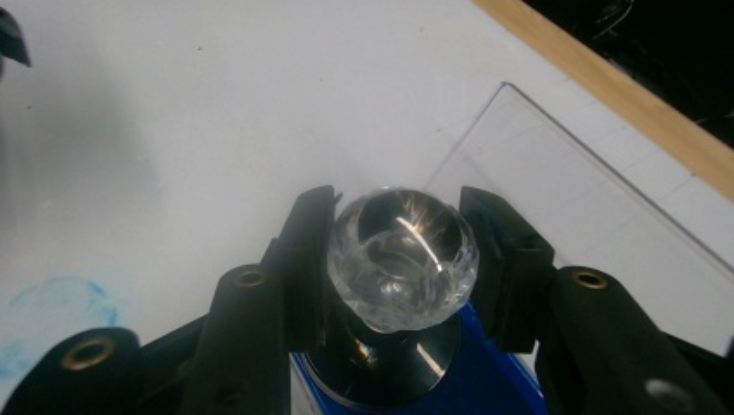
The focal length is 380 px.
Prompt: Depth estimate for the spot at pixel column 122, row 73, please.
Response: I'd estimate 25.7 cm.

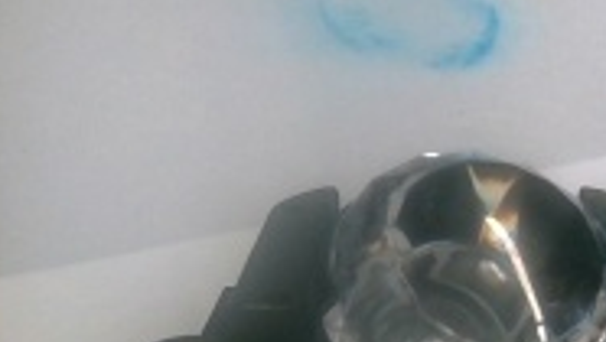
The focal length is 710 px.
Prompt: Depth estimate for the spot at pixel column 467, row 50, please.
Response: I'd estimate 18.2 cm.

